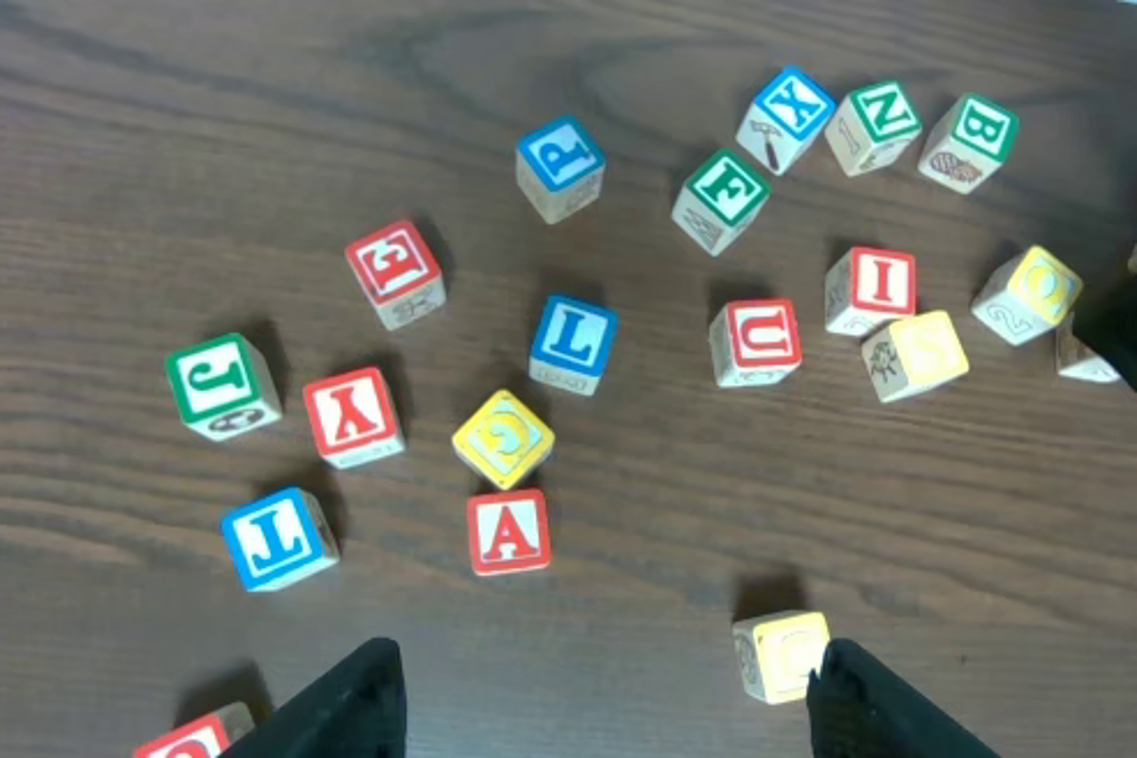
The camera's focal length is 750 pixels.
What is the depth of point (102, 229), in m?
0.327
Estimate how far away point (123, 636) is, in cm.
29.2
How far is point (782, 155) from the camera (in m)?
0.360
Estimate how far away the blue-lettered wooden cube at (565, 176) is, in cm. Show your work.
Actual size: about 3.7 cm
Edges: (536, 132), (583, 203)
Size in pixels = sqrt((583 - 536)^2 + (203 - 132)^2) = 85 px
Distance from the camera = focal length * actual size / size in pixels = 750 * 3.7 / 85 = 32.6 cm
